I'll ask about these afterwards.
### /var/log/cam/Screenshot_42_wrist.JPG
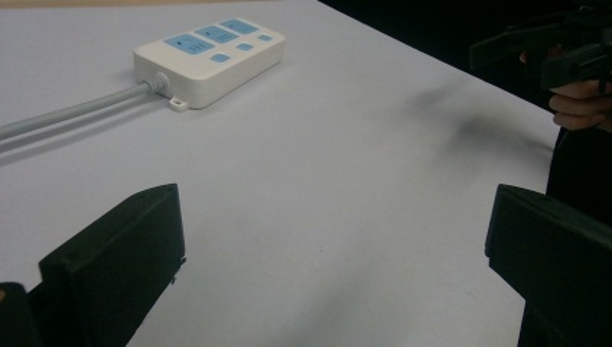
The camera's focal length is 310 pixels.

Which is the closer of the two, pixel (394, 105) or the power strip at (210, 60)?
power strip at (210, 60)
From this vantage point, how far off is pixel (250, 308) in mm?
157
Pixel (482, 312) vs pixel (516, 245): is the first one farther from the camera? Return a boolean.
true
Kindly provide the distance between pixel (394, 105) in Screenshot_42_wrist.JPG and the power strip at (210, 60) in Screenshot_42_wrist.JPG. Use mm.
213
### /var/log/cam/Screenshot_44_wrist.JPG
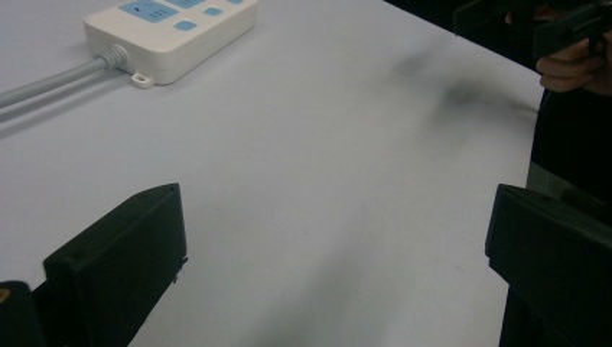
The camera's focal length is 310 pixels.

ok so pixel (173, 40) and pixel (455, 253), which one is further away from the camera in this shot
pixel (173, 40)
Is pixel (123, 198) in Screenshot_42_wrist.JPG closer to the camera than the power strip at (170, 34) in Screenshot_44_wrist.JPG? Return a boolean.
true
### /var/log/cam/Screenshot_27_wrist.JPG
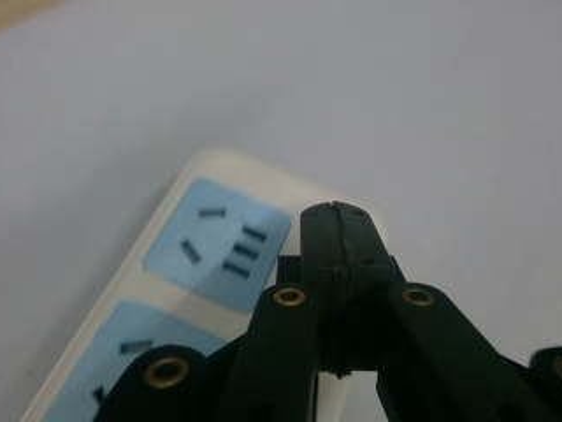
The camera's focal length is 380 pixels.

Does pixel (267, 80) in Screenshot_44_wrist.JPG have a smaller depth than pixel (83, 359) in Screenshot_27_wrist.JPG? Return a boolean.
false
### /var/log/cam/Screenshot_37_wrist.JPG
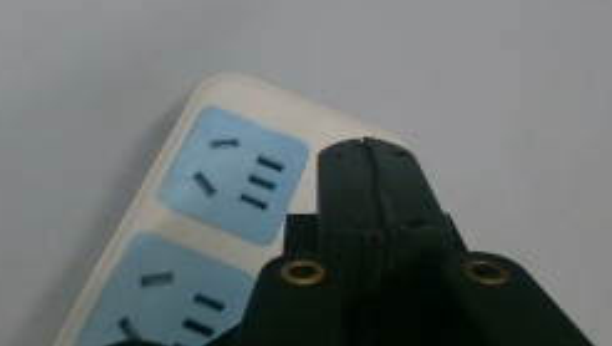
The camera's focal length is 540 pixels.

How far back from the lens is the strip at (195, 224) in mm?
144
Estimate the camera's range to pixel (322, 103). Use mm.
201
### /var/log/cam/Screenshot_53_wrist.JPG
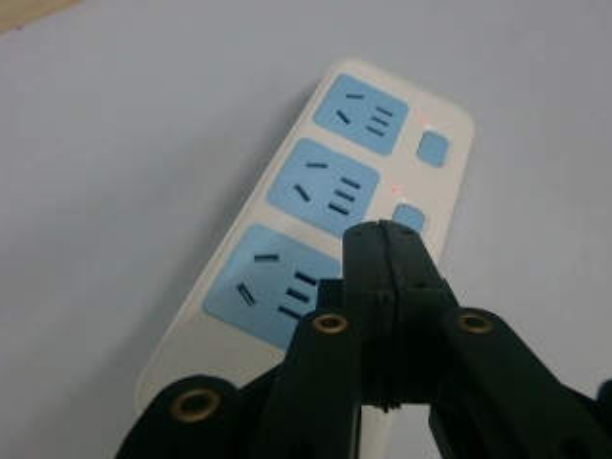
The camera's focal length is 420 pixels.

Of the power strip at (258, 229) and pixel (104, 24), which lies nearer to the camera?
power strip at (258, 229)
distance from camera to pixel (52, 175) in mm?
170
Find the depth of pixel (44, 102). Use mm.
184
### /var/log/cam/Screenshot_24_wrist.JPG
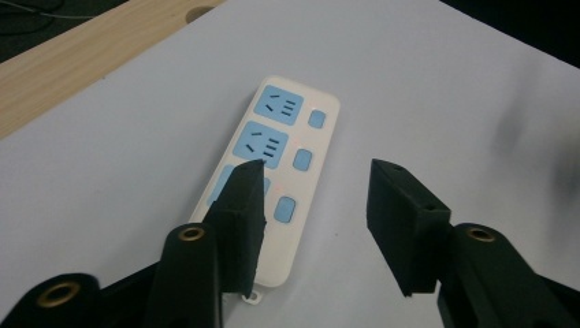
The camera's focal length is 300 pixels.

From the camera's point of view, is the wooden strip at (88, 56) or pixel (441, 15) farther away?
pixel (441, 15)
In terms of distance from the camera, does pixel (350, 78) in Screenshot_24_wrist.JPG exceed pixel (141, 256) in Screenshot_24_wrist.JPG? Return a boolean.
true
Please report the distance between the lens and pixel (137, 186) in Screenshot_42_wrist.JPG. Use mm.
194
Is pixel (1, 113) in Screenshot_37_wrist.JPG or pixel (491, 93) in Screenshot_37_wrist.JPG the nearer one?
pixel (1, 113) in Screenshot_37_wrist.JPG
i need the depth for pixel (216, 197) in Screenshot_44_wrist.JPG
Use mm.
187
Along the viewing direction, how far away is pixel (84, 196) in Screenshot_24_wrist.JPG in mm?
212
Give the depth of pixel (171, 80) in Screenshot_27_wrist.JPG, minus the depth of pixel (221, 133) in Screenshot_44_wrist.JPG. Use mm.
-47
